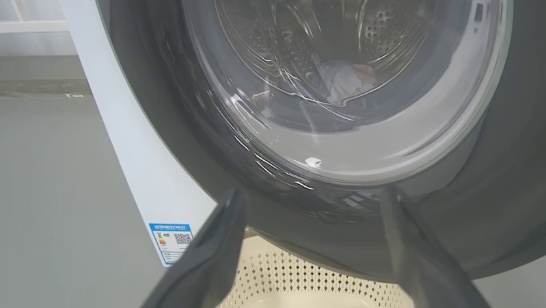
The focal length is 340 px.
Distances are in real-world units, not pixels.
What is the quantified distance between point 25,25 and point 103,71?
1025 millimetres

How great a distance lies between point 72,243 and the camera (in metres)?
0.706

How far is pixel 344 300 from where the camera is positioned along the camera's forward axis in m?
0.550

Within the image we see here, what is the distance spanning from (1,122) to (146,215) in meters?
0.821

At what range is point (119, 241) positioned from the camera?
702mm

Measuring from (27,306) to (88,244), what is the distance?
13.3 centimetres

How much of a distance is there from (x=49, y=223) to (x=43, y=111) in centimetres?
52.5

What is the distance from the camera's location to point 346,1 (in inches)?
14.41

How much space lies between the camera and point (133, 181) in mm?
509

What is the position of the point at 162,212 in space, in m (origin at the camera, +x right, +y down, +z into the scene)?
(-0.164, 0.088, 0.541)

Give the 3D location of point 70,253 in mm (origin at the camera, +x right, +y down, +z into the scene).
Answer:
(-375, 186, 688)

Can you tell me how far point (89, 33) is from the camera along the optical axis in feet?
1.248

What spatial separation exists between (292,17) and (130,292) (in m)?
0.516

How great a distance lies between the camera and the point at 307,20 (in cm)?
38.4

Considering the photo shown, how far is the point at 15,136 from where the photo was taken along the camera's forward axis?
3.295ft

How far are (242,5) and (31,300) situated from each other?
0.592 m

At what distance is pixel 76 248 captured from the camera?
2.289 ft

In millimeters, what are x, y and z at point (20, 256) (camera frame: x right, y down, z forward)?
(-462, 188, 682)
